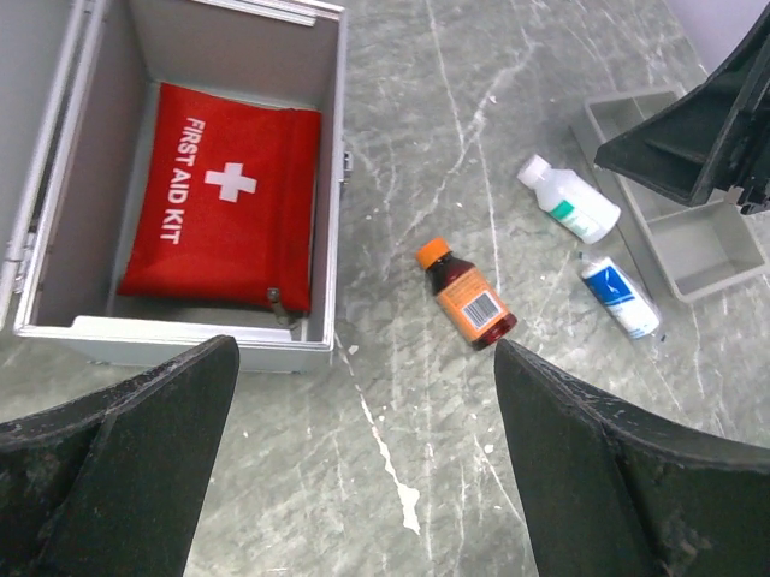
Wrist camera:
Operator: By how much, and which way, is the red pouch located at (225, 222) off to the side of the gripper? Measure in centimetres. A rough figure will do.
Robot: The lateral offset of the red pouch located at (225, 222) from the gripper fingertips is 12 centimetres left.
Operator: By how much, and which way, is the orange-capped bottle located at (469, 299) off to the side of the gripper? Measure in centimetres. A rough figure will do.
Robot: The lateral offset of the orange-capped bottle located at (469, 299) from the gripper fingertips is 7 centimetres right.
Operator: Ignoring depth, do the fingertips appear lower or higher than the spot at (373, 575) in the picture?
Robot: The fingertips are higher in the picture.
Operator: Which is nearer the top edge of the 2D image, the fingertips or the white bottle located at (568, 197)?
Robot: The white bottle located at (568, 197) is closer to the top edge than the fingertips.
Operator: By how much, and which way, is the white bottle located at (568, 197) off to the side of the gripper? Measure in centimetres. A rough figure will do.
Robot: The lateral offset of the white bottle located at (568, 197) from the gripper fingertips is 17 centimetres right.
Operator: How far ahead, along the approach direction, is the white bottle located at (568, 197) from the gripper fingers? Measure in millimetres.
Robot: The along-axis distance from the fingertips to the white bottle located at (568, 197) works out to 276 millimetres.
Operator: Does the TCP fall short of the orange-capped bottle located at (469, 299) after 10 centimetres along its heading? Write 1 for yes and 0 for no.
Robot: 1
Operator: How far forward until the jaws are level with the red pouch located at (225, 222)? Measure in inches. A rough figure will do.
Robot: To be level with the red pouch located at (225, 222), the gripper must still advance 7 inches.
